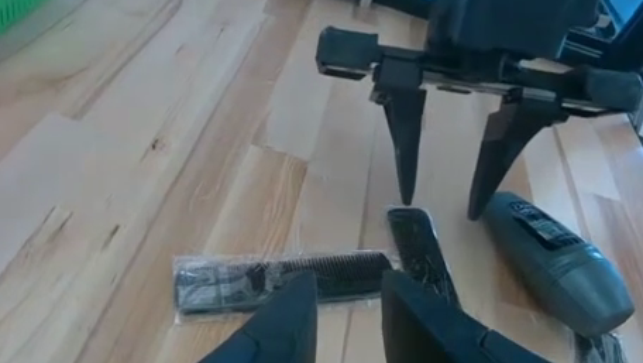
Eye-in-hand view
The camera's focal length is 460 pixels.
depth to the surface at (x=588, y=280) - 0.258 meters
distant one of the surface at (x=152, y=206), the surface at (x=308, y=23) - The surface at (x=308, y=23)
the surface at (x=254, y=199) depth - 0.292 meters
